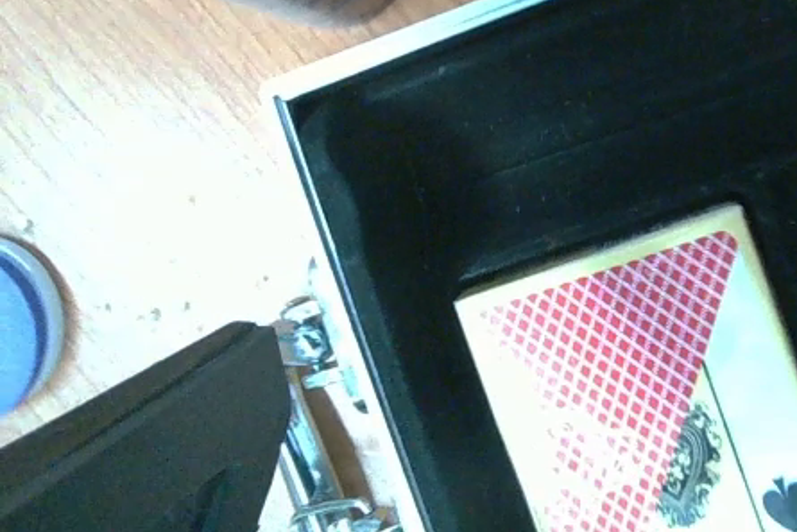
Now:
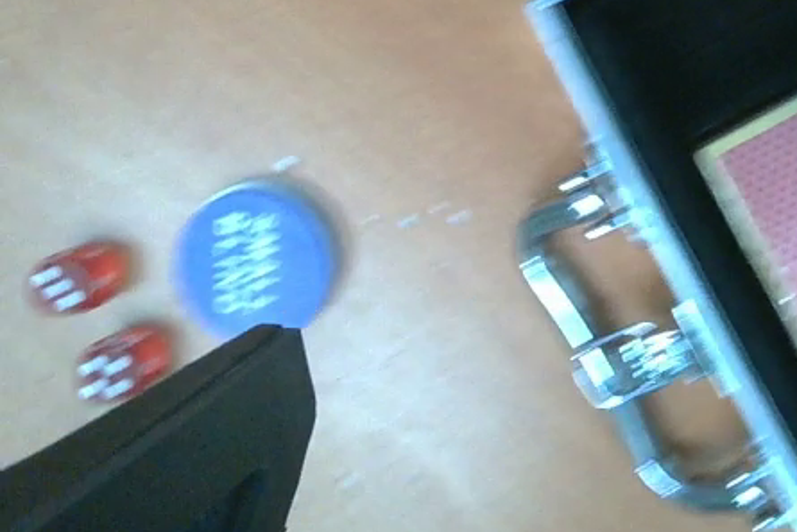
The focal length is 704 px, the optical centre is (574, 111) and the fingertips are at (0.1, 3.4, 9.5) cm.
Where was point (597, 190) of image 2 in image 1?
[317, 331]
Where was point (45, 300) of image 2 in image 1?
out of view
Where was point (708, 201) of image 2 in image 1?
[462, 366]
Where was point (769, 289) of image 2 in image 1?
[526, 488]
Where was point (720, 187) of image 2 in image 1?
[482, 349]
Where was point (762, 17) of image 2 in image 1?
[561, 147]
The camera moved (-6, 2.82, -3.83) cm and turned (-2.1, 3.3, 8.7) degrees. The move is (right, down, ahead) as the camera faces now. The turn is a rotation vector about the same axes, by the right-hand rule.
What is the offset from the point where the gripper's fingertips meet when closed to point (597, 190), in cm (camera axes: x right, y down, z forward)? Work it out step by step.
Match in image 1: (317, 331)
Lens distortion: small
With the camera's turn undone = (317, 331) rotated by (2.1, -3.3, -8.7) degrees = (309, 347)
Shift in x = 309 − 597 = -288 px
Pixels from centre = 309 − 574 = -265 px
Depth = (focal length × move right − pixels from centre × move ahead) / shift = (704 × (-6) − (-265) × (-3.83)) / (-288) = (-4224 − 1014.95) / (-288) = -5238.95 / (-288) = 18.2 cm
Right of the camera = (x − centre x) × depth / focal length = (597 − 574) × 18.2 / 704 = 0.6 cm
Down from the camera = (y − centre y) × depth / focal length = (190 − 111) × 18.2 / 704 = 2.0 cm
Offset = (right, down, depth) − fingertips = (0.6, 2.0, 18.2) − (0.1, 3.4, 9.5) = (0.5, -1.4, 8.7) cm
Between the fingers? no
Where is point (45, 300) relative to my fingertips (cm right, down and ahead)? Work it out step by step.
Match in image 1: out of view, so can't triangulate
Depth by eye ≈ 20.3 cm
Right of the camera ≈ -15.5 cm
Down from the camera ≈ 5.5 cm
Offset = (right, down, depth) − fingertips = (-15.5, 5.5, 20.3) − (0.1, 3.4, 9.5) = (-15.6, 2.1, 10.8) cm
Between the fingers? no
